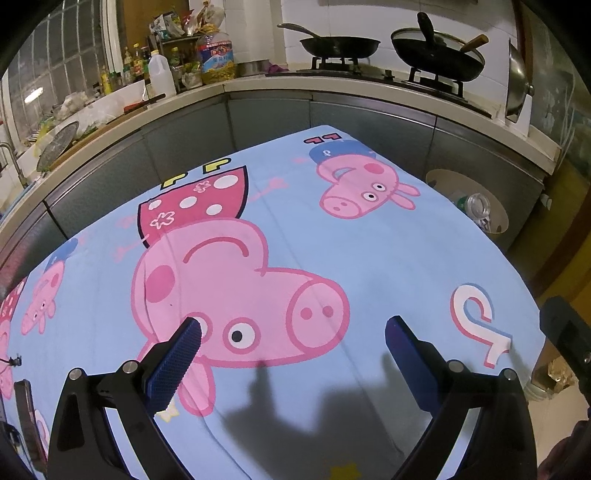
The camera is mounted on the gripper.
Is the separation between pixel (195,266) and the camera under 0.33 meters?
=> yes
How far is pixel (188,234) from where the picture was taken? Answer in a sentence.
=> From where the picture was taken, pixel (188,234) is about 0.268 meters away.
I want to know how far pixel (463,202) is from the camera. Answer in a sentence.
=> The image puts pixel (463,202) at a depth of 0.281 meters.
